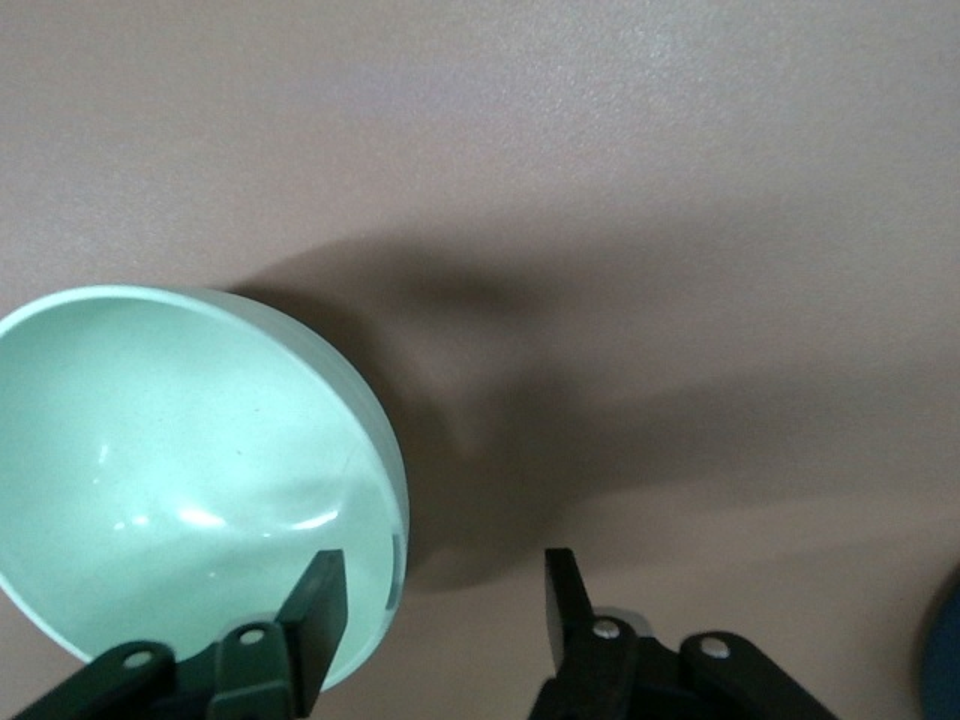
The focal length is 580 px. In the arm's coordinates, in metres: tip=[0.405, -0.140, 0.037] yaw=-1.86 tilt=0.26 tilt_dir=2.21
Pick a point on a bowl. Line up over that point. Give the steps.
Bowl: at (195, 443)
Going straight down, the gripper lands at: (472, 489)
Offset right in the picture ≈ -0.104 m
Offset up in the picture ≈ 0.013 m
Picture right, in the arm's axes = (cos(yaw), sin(yaw)) = (cos(-1.86), sin(-1.86)) = (-0.285, -0.958)
Picture up, in the arm's axes = (-sin(yaw), cos(yaw)) = (0.958, -0.285)
Move = offset right × picture right + offset up × picture up = -0.104 × (-0.285, -0.958) + 0.013 × (0.958, -0.285) = (0.042, 0.096) m
New position = tip + move = (0.405, -0.140) + (0.042, 0.096) = (0.447, -0.044) m
Distance to move = √(0.042² + 0.096²) = 0.105 m
Lined up already (within 0.02 m)? 0.105 ≥ 0.02, so no
